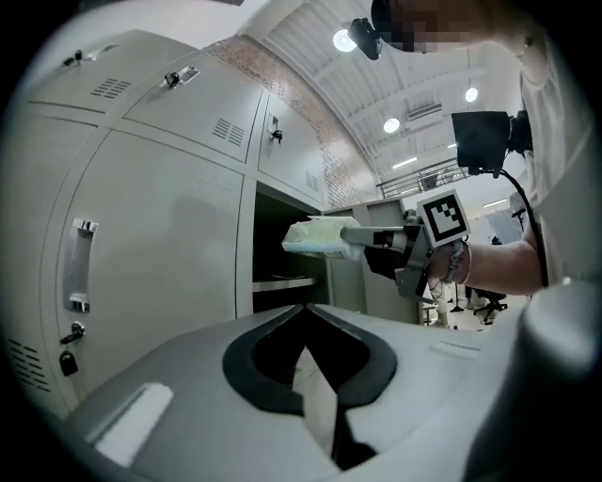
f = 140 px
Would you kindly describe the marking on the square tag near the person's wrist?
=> It has a black-and-white pattern of blocky squares, like a fiducial marker.
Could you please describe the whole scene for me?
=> A person wearing a gripper device on their arm holds a soft-looking pale green and white item in front of a bank of grey metal lockers. The room has a white ceiling with bright round lights and a brick wall above the lockers. Another gripper's dark jaws are visible at the bottom of the view.
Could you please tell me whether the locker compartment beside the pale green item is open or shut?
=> It is open.
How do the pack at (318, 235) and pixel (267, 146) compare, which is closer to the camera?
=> pack at (318, 235)
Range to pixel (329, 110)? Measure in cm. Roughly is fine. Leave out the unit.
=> 263
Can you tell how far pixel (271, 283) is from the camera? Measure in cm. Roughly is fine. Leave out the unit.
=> 31
